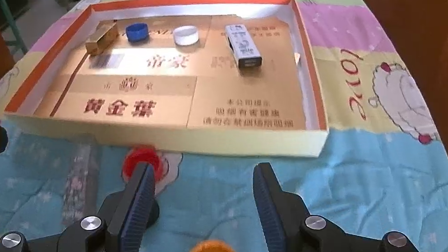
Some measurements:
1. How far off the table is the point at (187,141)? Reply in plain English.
Its height is 0.6 in.
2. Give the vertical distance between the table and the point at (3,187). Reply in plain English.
Its height is 0.0 in.
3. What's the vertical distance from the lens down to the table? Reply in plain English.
The camera is at 7.3 in.
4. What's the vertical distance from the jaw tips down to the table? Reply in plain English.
The tips are 2.7 in up.
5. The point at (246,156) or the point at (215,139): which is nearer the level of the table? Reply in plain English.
The point at (246,156) is lower.
